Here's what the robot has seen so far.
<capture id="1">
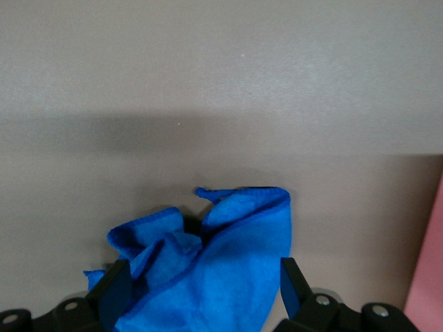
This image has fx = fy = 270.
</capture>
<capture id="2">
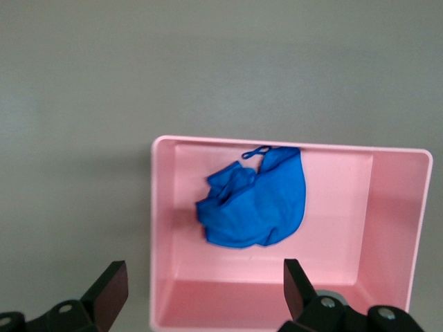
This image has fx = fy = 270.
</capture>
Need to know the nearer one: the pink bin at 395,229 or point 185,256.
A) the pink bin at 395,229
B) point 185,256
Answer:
A
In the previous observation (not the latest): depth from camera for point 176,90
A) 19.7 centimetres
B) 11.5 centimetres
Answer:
A
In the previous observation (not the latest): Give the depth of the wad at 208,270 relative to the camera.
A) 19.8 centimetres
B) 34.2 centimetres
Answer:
A
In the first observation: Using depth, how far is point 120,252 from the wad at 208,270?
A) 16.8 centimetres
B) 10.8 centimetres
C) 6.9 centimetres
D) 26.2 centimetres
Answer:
C
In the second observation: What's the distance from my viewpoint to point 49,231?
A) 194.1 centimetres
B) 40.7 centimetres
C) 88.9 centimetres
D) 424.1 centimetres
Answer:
B
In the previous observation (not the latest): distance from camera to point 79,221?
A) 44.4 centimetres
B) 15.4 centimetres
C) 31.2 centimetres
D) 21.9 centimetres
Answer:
D
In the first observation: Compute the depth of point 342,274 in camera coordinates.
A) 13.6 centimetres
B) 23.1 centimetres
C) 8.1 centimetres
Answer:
B
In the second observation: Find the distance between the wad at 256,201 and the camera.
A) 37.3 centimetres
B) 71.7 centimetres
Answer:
A
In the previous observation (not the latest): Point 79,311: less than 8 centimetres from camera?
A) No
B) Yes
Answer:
A
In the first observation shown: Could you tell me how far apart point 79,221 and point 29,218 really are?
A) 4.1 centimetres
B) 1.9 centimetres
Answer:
A
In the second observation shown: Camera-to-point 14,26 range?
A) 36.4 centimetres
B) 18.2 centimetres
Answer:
A
